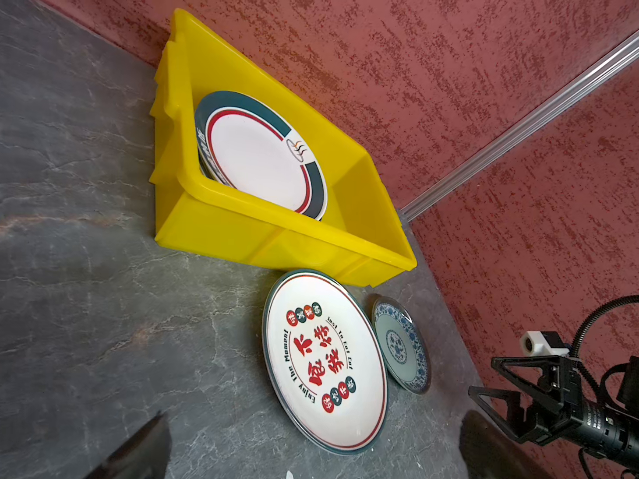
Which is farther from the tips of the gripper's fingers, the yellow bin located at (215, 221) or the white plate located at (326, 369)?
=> The white plate
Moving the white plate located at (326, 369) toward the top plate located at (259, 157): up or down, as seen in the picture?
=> Up
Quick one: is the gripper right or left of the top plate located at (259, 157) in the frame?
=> Right
